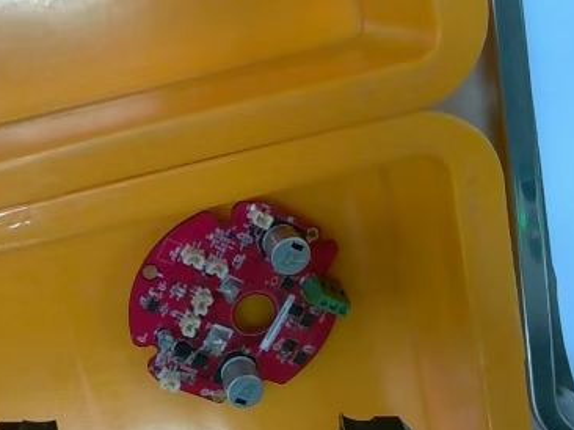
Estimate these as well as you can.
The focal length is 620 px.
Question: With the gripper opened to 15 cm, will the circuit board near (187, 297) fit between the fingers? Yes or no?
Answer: Yes

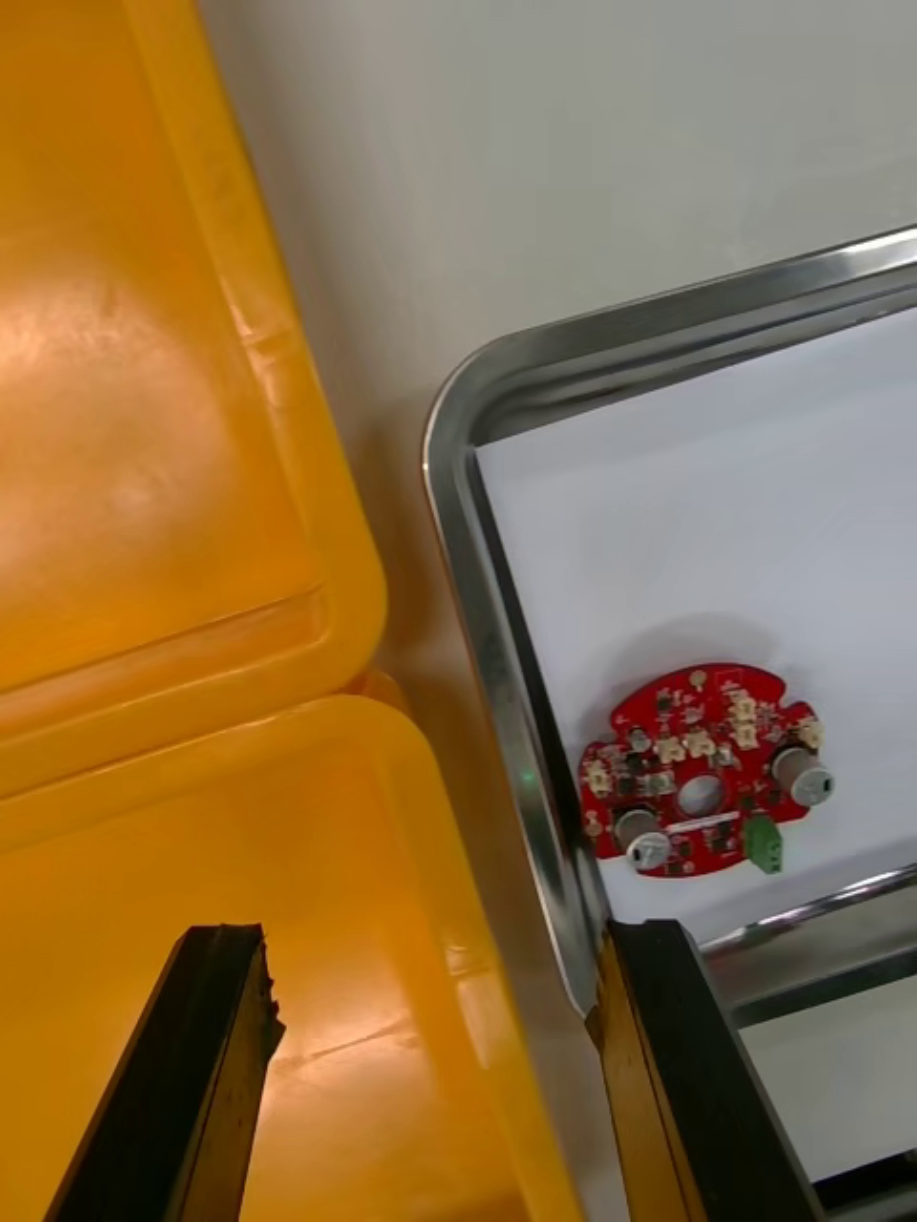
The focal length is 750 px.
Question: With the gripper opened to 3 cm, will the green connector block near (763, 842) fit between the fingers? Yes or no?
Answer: Yes

